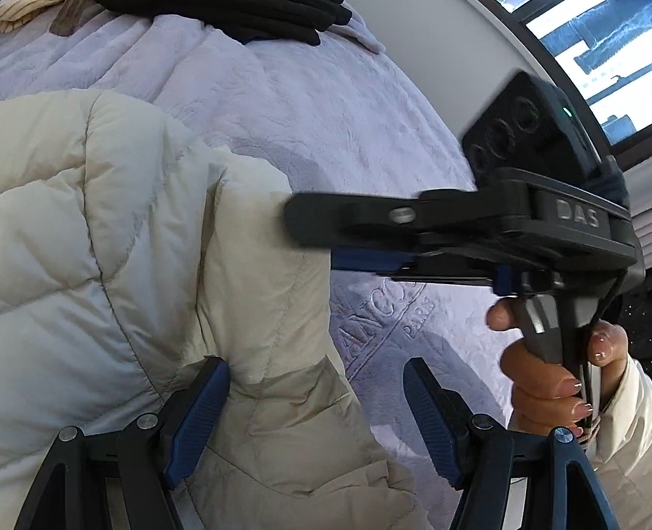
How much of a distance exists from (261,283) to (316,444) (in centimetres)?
6.8

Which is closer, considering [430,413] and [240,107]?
[430,413]

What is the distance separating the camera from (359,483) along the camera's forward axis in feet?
0.315

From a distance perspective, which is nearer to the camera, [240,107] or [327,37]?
[240,107]

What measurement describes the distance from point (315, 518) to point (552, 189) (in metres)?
0.146

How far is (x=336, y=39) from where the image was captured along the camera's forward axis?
0.427m

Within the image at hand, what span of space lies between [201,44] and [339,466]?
404 mm

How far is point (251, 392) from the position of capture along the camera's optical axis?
0.356 feet

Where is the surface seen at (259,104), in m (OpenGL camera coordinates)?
(-0.058, 0.145, -0.235)

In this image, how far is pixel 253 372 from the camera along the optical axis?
4.20 inches

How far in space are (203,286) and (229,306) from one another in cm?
1.6

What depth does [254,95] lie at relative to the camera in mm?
236

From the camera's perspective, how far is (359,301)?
0.824 ft

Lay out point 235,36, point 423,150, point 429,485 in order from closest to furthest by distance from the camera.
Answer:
1. point 429,485
2. point 235,36
3. point 423,150

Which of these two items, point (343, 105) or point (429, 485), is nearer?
point (429, 485)

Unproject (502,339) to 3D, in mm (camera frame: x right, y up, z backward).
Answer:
(234, -94, -336)

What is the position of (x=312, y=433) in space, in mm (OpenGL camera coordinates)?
(-5, -67, -106)

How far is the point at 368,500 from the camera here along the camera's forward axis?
90 millimetres

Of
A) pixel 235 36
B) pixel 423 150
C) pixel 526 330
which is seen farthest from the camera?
pixel 423 150

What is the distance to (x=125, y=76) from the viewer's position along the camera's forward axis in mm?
168

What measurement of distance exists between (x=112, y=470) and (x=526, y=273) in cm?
16.9

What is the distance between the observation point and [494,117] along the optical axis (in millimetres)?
115
